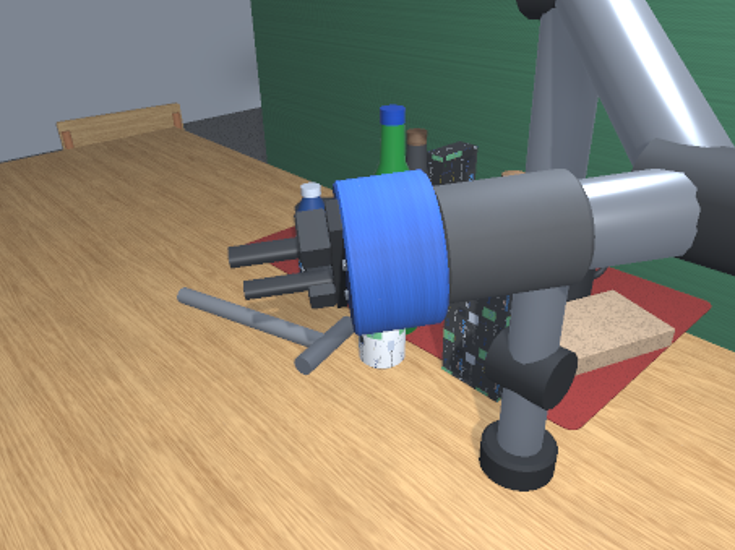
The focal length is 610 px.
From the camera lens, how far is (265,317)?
0.84 metres

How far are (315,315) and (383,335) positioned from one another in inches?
6.97

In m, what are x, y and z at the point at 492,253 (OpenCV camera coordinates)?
(0.055, -0.009, 0.269)

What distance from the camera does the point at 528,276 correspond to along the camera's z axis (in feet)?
0.91

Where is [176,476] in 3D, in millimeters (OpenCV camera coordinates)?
(-199, 210, 619)

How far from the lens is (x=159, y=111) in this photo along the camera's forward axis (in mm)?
2178

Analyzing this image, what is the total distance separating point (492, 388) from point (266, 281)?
0.47 m

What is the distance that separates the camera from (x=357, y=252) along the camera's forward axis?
0.26 meters

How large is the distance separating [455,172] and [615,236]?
72.0cm

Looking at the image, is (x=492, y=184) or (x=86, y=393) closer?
(x=492, y=184)

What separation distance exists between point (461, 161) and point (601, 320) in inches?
13.39

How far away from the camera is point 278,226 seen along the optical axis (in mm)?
1175

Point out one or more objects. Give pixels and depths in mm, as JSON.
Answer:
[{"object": "hammer", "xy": [275, 326], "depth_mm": 826}, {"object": "box", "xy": [610, 330], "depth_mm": 790}]

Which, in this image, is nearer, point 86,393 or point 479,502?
point 479,502

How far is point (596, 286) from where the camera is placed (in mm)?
944

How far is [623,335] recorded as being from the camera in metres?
0.78

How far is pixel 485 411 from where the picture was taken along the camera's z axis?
69.9cm
